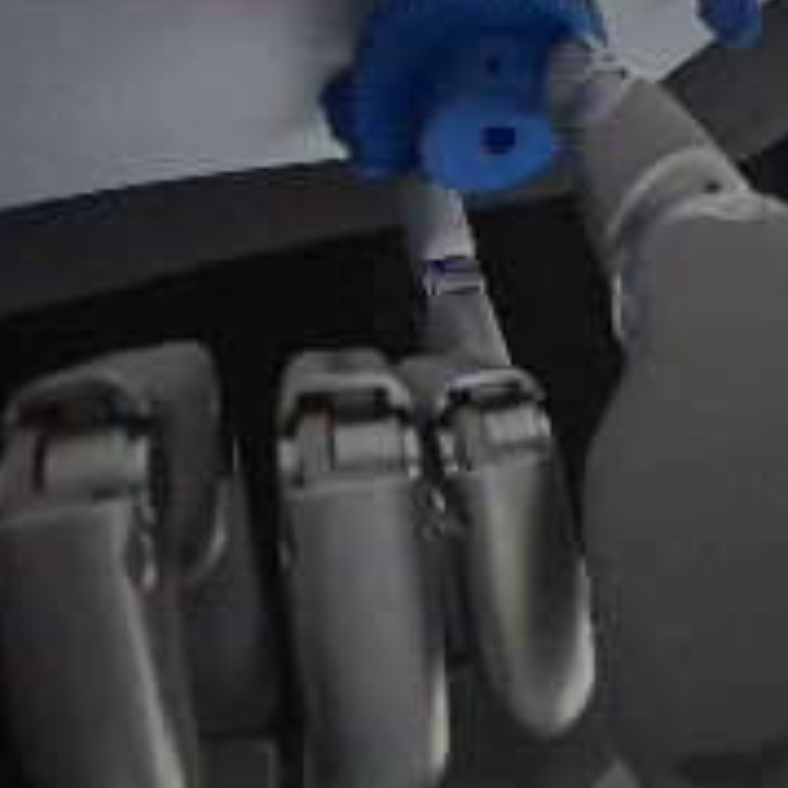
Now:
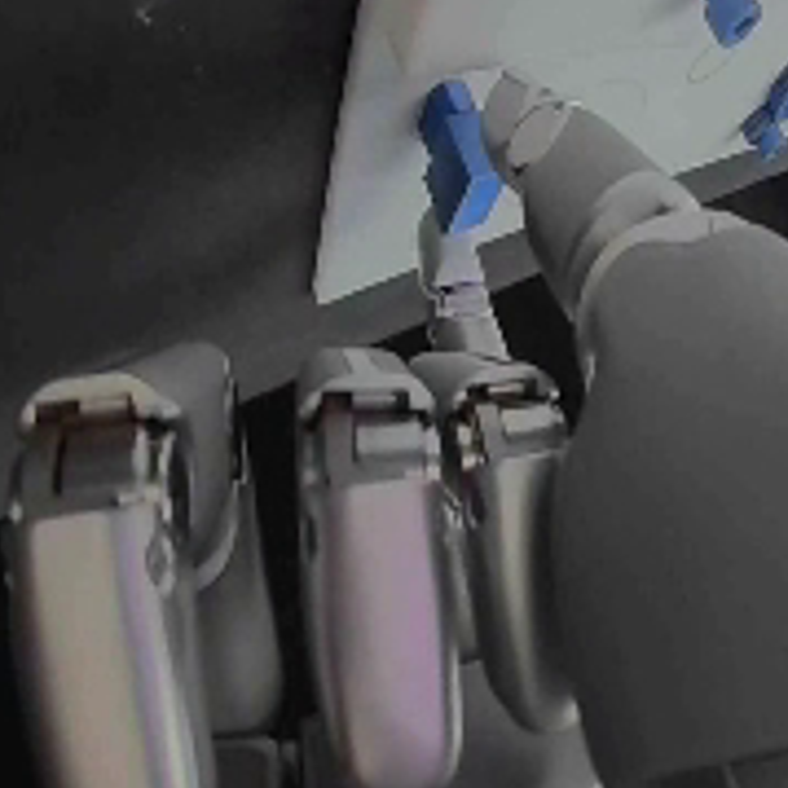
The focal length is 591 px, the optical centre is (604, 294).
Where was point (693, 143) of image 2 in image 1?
[183, 118]
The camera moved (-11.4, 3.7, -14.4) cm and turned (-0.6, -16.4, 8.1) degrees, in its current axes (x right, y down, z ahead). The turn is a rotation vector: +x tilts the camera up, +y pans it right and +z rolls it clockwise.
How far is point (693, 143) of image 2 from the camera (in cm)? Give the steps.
In image 1: (183, 118)
Lens distortion: too large to triangulate
Estimated depth ~ 29.0 cm
